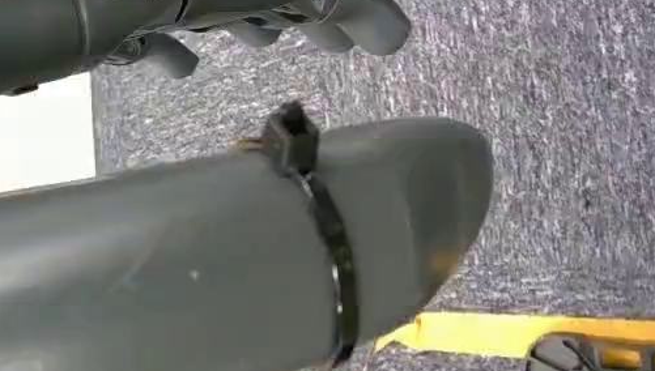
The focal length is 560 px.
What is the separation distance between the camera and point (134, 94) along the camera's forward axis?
1.013 m

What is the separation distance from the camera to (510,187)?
59.8 cm

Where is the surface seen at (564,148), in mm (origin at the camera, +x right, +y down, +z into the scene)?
(226, -36, 565)

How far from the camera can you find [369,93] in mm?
701

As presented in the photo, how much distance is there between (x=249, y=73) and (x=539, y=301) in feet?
1.632

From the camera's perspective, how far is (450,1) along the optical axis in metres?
0.631

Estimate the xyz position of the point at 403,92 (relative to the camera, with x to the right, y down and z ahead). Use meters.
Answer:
(0.087, -0.110, 0.671)

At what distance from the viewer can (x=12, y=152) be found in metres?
1.007

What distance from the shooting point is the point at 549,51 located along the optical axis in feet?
1.867

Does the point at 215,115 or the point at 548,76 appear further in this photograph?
the point at 215,115

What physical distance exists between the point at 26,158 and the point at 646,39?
1000mm

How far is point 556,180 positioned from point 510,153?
5.2 centimetres

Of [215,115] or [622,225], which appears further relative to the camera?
[215,115]

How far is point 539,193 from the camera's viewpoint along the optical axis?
581mm

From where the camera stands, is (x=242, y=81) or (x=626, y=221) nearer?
(x=626, y=221)

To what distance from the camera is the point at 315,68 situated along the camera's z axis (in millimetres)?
751

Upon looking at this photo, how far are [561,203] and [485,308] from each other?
0.453 ft

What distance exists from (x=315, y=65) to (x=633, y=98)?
0.374m

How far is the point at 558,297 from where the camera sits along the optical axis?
1.883 feet

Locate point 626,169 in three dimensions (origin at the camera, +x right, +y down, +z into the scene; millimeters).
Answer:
(268, -15, 534)

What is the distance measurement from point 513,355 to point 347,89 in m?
0.364
